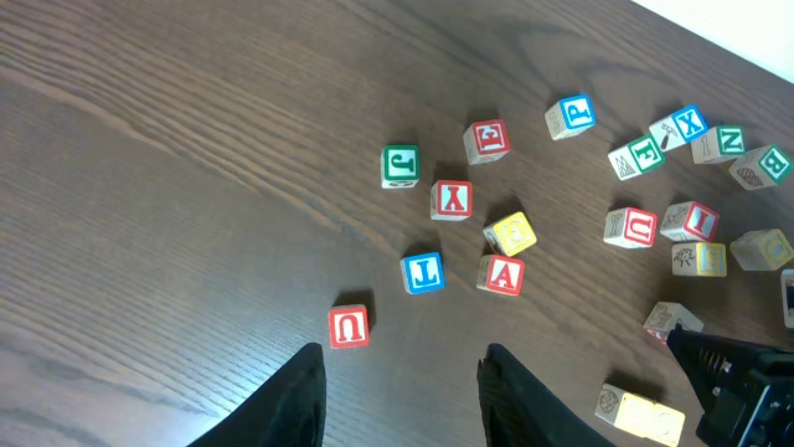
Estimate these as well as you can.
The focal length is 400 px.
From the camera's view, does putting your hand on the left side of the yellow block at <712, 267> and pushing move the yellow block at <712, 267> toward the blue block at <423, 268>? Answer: no
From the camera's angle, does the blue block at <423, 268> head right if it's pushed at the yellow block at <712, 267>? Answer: yes
